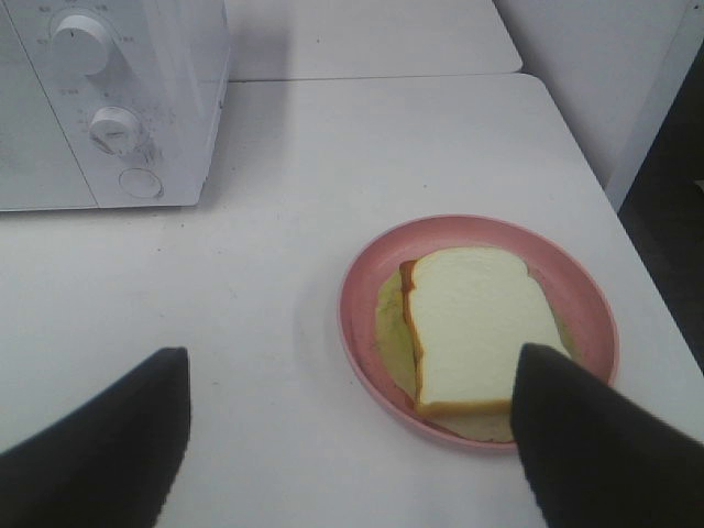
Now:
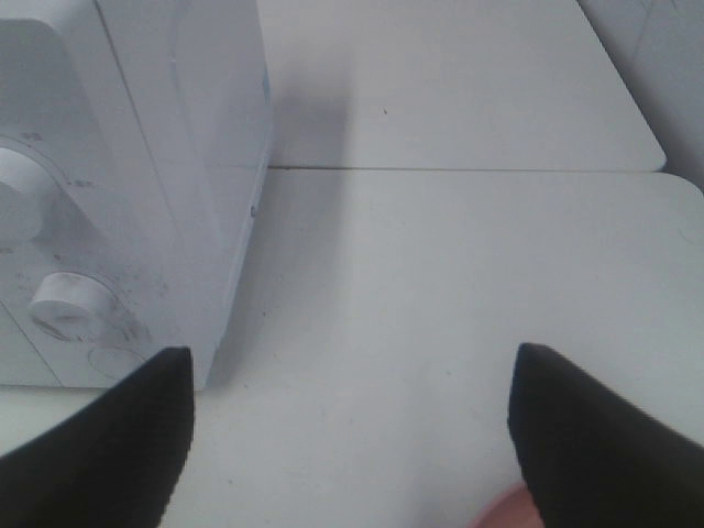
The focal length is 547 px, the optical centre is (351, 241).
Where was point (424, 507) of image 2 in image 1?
[343, 259]
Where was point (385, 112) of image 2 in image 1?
[318, 41]
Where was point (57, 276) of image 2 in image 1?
[106, 109]
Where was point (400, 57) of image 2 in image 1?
[330, 1]
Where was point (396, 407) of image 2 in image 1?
[326, 214]
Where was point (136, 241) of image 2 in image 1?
[157, 81]
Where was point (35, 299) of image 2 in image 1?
[94, 121]
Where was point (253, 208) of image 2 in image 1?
[220, 102]
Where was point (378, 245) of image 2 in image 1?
[314, 127]
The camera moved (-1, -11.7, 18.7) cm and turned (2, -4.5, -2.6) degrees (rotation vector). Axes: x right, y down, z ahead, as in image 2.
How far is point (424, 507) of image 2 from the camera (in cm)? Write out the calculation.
Same point in image 1: (343, 259)
Lens distortion: small
Without the rotation = (343, 259) rotated by (-2, 4.5, 2.6) degrees = (385, 279)
Parallax in y = 279 - 507 = -228 px
Pixels from centre = 279 - 241 = 38 px
Depth = (focal length * move down - pixels from centre * move ahead) / parallax = (547 * (-11.7) - 38 * 18.7) / (-228) = (-6399.9 - 710.6) / (-228) = -7110.5 / (-228) = 31.2 cm
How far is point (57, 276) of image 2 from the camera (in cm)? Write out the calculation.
Same point in image 1: (106, 109)
Lens distortion: small
Without the rotation = (106, 109) rotated by (-2, 4.5, 2.6) degrees = (163, 123)
Parallax in y = 123 - 276 = -153 px
Pixels from centre = 123 - 241 = -118 px
Depth = (focal length * move down - pixels from centre * move ahead) / parallax = (547 * (-11.7) - (-118) * 18.7) / (-153) = (-6399.9 - (-2206.6)) / (-153) = -4193.3 / (-153) = 27.4 cm
